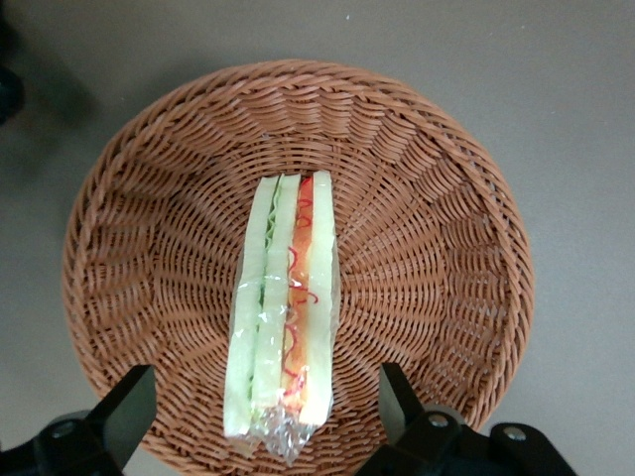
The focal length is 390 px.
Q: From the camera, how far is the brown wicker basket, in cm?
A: 27.6 centimeters
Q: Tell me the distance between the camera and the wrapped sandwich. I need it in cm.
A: 17.1 centimeters
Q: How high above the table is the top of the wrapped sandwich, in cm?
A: 13.2 centimeters
